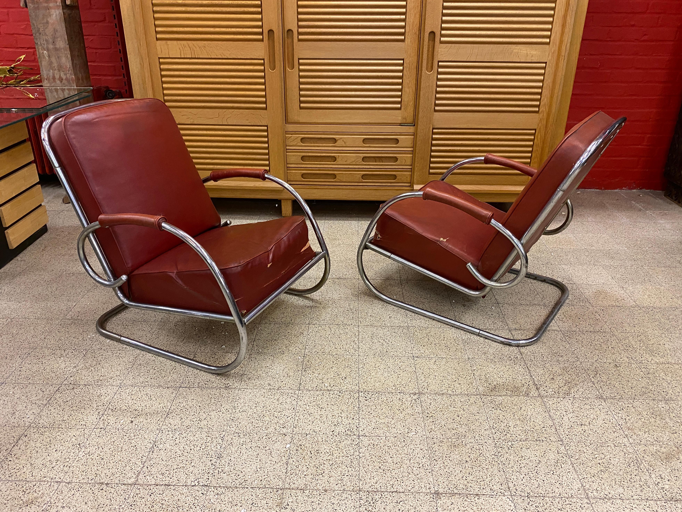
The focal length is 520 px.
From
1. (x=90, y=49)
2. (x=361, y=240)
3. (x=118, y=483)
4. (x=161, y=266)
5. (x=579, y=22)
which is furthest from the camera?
(x=90, y=49)

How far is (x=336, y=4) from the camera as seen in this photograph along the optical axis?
8.72 ft

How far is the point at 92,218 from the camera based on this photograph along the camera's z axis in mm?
1716

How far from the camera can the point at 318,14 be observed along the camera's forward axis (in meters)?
2.68

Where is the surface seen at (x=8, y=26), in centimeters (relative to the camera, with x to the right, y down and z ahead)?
(-207, -143, 321)

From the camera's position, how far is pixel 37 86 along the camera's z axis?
9.48ft

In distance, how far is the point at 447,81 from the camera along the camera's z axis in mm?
2780

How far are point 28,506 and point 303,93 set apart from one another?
2246 mm

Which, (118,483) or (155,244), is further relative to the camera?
(155,244)

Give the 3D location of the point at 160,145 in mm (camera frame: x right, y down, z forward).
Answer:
(-684, -419, 1957)

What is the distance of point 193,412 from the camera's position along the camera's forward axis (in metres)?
1.62

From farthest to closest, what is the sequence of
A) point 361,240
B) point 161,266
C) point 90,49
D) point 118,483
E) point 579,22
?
point 90,49
point 579,22
point 361,240
point 161,266
point 118,483

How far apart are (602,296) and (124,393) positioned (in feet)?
6.51

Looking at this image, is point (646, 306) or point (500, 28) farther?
point (500, 28)

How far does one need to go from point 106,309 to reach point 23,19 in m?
2.22

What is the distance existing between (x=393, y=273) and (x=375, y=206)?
969mm

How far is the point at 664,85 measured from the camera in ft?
10.8

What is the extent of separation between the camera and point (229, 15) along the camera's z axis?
8.81 feet

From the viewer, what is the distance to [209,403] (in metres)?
1.66

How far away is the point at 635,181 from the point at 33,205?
3.75 meters

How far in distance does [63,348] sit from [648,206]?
3370 millimetres

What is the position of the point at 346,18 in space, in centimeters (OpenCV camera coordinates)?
(3, -123, 268)
